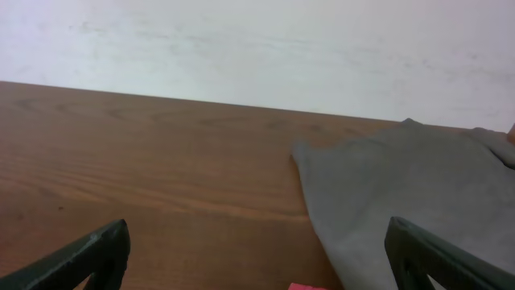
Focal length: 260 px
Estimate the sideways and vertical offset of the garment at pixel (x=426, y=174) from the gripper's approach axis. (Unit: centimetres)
25.7cm to the right, 13.3cm down
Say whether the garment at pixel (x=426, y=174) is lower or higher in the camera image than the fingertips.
higher
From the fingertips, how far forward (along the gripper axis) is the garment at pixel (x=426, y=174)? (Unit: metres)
0.267m
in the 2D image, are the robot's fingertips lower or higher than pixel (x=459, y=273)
higher
